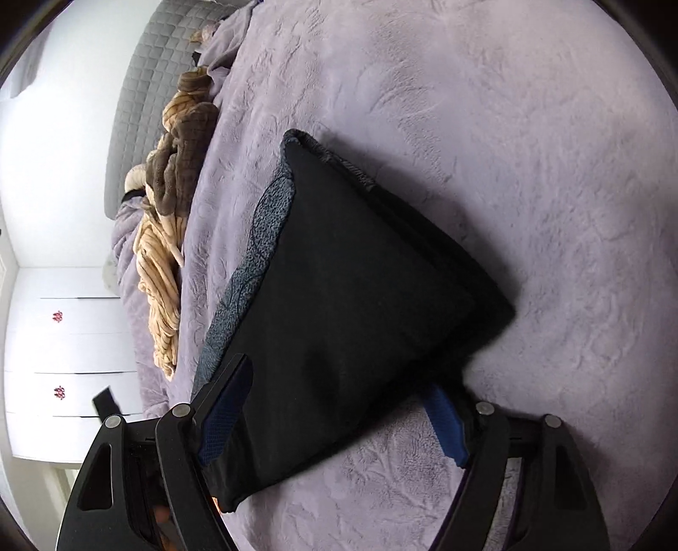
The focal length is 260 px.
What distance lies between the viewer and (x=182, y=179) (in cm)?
40.1

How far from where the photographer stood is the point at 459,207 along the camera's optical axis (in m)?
0.080

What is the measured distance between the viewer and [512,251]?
69 millimetres

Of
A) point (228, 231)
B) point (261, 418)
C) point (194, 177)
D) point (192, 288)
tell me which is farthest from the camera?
point (194, 177)

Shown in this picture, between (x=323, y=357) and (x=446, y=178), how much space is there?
0.092m

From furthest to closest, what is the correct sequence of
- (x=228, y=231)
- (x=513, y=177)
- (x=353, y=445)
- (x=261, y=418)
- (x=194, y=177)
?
1. (x=194, y=177)
2. (x=228, y=231)
3. (x=261, y=418)
4. (x=353, y=445)
5. (x=513, y=177)

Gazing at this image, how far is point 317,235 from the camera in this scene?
113 mm

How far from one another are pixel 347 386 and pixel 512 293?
74 millimetres

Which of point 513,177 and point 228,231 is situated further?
point 228,231

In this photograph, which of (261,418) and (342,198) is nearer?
(342,198)

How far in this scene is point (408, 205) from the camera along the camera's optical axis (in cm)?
8.9

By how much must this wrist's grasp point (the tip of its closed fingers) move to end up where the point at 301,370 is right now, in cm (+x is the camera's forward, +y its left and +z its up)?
(0.3, 1.8, -0.7)

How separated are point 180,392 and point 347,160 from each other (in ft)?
2.344

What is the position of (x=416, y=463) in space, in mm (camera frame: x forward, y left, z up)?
(92, -37, -78)

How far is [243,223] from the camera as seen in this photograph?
0.612 feet

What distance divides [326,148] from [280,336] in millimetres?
109

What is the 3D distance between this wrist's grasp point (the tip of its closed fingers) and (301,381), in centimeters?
2.2

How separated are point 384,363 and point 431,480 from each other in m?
0.062

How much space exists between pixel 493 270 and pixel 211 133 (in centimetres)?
50.6

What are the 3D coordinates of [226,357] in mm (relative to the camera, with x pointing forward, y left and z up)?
(211, 94, -61)

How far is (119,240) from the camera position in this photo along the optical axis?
33.12 inches

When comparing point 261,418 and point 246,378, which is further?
point 261,418

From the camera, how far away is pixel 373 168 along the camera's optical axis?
105 millimetres

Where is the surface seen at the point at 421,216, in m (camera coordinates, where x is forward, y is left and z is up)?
(0.086, -0.031, 0.025)

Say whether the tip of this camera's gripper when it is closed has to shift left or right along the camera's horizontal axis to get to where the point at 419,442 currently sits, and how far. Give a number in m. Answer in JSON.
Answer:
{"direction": "right", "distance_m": 0.036}

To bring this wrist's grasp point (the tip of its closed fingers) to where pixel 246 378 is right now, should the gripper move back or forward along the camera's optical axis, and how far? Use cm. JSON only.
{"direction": "back", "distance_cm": 2.3}

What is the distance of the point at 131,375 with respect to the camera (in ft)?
5.487
